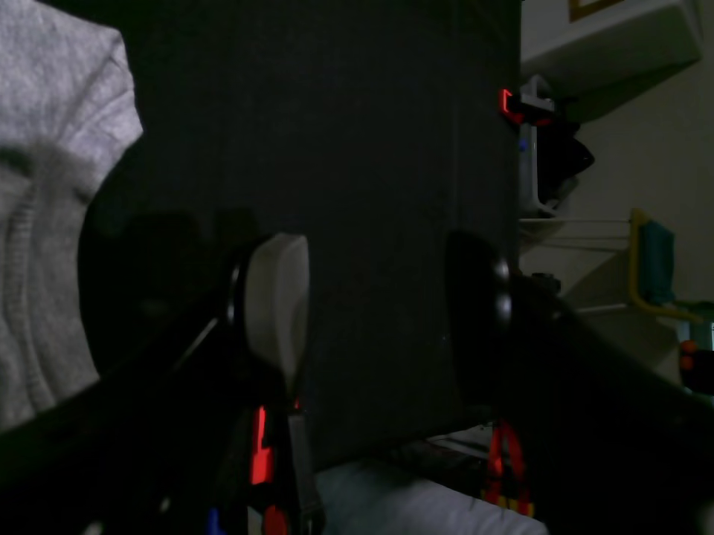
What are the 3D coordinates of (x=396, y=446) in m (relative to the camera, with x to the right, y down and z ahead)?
(0.034, 0.154, 0.349)

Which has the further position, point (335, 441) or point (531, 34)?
point (531, 34)

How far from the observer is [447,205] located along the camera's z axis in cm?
41.7

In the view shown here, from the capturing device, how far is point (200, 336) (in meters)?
0.074

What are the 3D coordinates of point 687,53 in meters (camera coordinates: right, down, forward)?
(1.472, -0.954, 1.749)

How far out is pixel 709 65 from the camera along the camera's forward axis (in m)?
1.741

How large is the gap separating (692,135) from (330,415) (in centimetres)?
225.9

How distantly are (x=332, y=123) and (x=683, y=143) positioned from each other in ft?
7.162

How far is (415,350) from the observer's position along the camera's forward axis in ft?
1.218

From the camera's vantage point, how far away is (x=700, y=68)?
176.6 centimetres

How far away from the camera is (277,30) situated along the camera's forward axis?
0.269 meters

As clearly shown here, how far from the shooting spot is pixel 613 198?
2.010 meters

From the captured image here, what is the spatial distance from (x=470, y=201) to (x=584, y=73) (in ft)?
6.592

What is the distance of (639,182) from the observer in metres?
1.928

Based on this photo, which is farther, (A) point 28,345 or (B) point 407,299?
(B) point 407,299

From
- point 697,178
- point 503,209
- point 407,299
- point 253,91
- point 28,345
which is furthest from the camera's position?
point 697,178

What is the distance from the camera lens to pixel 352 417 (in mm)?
311

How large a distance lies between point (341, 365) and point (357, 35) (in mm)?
259

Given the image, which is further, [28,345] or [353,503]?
[353,503]

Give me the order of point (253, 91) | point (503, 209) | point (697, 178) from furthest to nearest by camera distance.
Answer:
1. point (697, 178)
2. point (503, 209)
3. point (253, 91)

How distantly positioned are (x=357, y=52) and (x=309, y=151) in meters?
0.102

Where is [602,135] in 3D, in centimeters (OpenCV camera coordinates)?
(125.9, -67.7, 204.6)

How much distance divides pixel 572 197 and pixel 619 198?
224 millimetres
